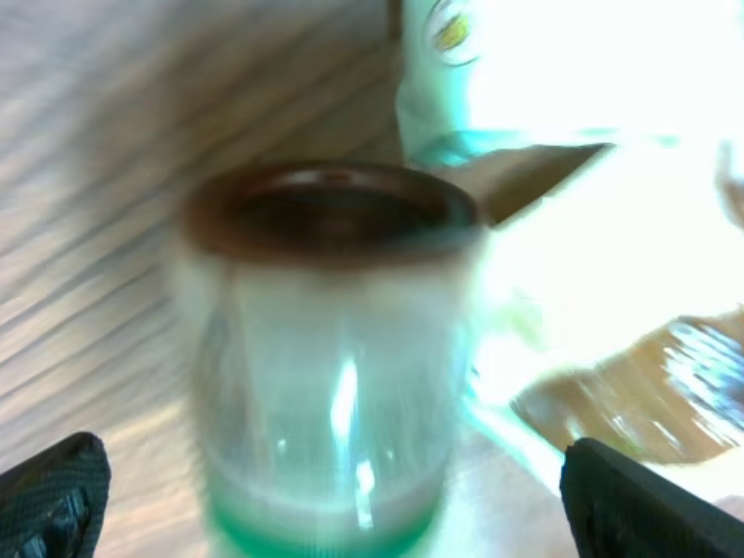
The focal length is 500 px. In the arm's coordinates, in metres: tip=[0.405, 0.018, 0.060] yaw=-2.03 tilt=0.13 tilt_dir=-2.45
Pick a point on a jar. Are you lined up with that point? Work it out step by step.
Jar: at (341, 258)
Going straight down, the gripper lands at: (338, 461)
Error right in the picture ≈ 0.001 m
Error up in the picture ≈ 0.041 m
Picture right, in the arm's axes = (cos(yaw), sin(yaw)) = (cos(-2.03), sin(-2.03)) = (-0.443, -0.896)
Picture up, in the arm's axes = (-sin(yaw), cos(yaw)) = (0.896, -0.443)
Move = error right · picture right + error up · picture up = 0.001 · (-0.443, -0.896) + 0.041 · (0.896, -0.443) = (0.036, -0.019) m
New position = tip + move = (0.405, 0.018) + (0.036, -0.019) = (0.441, -0.001) m
Distance to move = √(0.036² + (-0.019)²) = 0.041 m
Lined up (within 0.02 m)? 0.041 ≥ 0.02, so no
